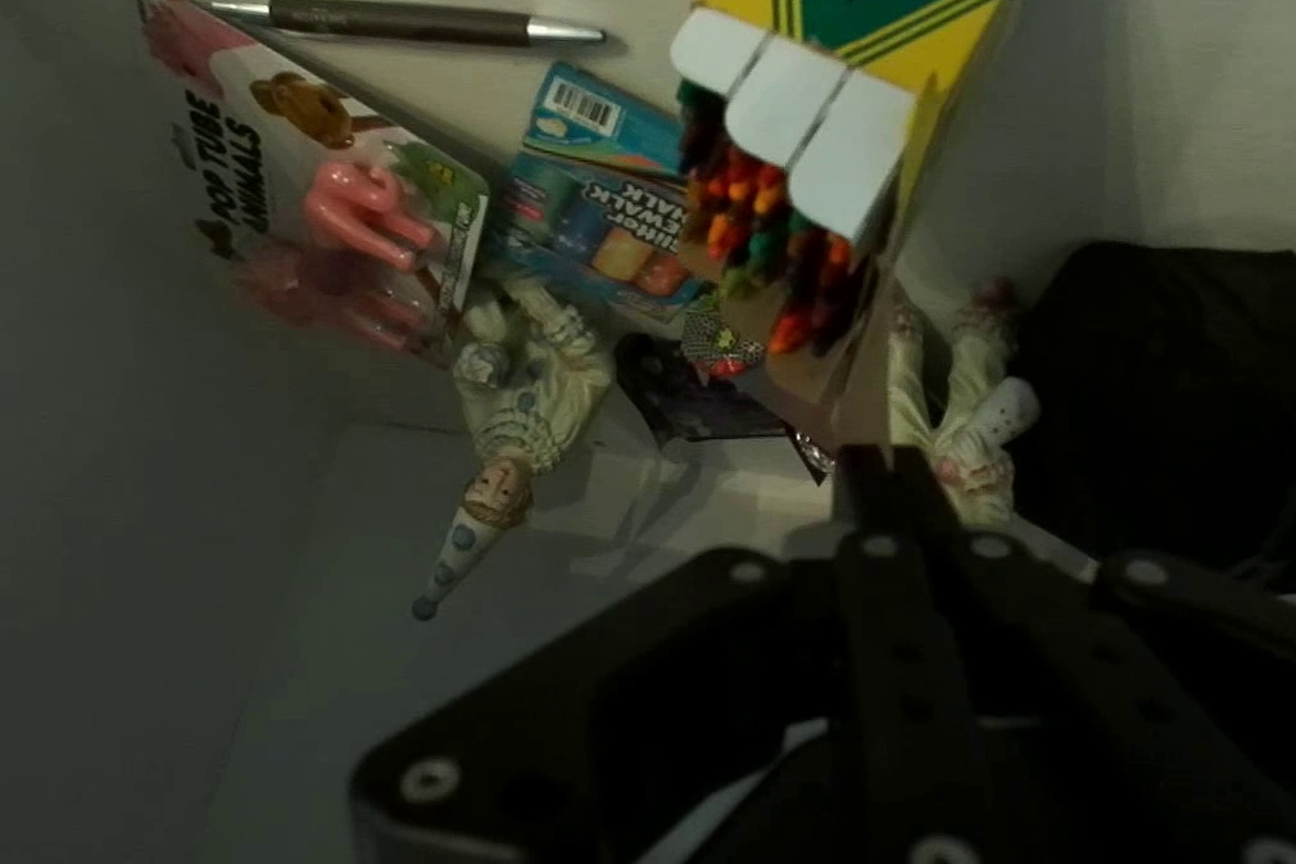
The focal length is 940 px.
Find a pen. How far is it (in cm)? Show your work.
Position in the image: (307, 14)
Edges: (209, 7), (605, 36)
Span in pixels = √((605 − 209)² + (36 − 7)²) = 397 px
True span ≈ 14.0 cm
Depth = focal length × true span ÷ span in pixels = 940 × 14.0 ÷ 397 = 33.1 cm
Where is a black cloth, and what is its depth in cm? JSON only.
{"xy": [1270, 438], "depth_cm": 34.1}
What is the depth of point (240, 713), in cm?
58.9
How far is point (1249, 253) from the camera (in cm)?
35.6
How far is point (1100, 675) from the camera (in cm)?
9.4
